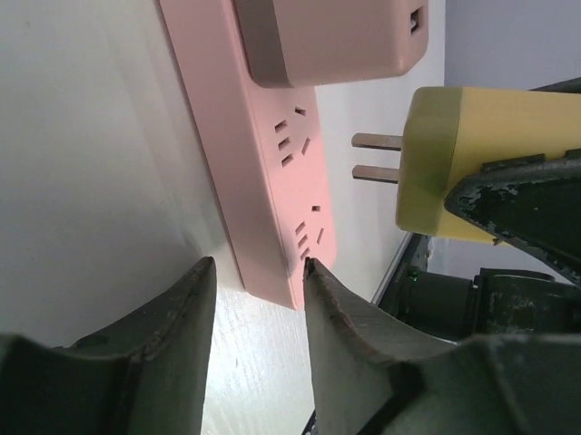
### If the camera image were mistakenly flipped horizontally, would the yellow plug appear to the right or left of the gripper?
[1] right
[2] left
2

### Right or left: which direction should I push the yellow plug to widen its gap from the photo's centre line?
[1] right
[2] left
1

